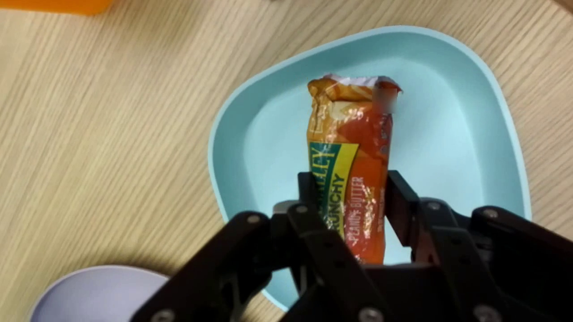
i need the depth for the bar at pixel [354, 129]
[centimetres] 15.4 cm
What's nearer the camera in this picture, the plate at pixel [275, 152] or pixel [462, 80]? Pixel [462, 80]
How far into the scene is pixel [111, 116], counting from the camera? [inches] 10.4 in
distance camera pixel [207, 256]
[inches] 3.9 in
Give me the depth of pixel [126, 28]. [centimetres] 24.5 cm
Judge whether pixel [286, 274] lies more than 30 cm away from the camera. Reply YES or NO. NO
